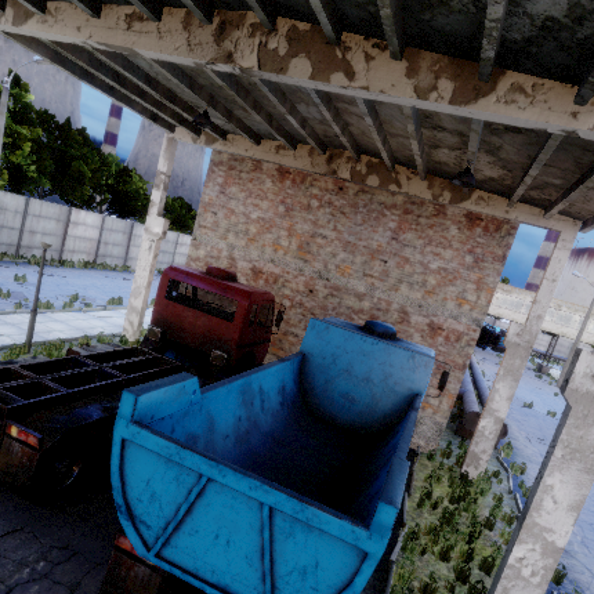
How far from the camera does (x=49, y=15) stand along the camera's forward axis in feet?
28.9

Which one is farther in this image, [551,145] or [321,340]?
[321,340]

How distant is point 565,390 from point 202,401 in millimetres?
4964

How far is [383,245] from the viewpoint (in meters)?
14.5

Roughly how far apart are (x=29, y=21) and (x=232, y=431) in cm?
857

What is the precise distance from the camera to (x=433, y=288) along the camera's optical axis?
1395cm

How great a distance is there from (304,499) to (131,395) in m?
1.96

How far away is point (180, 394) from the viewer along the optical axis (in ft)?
16.6

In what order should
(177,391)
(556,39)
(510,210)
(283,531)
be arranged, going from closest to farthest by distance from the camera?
(283,531)
(177,391)
(556,39)
(510,210)

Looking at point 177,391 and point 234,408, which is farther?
point 234,408

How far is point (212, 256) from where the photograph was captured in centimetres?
1648

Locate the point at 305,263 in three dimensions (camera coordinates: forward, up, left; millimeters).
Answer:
(15316, 1095, -328)

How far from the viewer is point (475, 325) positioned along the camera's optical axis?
44.4 ft

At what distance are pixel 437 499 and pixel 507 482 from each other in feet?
15.1

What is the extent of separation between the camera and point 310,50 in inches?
282

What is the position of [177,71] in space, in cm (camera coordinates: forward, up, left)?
(1057, 503, 268)

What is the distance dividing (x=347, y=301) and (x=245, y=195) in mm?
5258

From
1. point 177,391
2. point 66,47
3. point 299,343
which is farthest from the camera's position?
point 299,343

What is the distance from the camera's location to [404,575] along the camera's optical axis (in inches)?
287

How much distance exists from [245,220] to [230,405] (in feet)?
34.4

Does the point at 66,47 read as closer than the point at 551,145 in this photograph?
No

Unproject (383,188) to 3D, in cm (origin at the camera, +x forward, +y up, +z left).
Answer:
(1378, 324, -265)

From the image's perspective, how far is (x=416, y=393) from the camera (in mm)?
8925
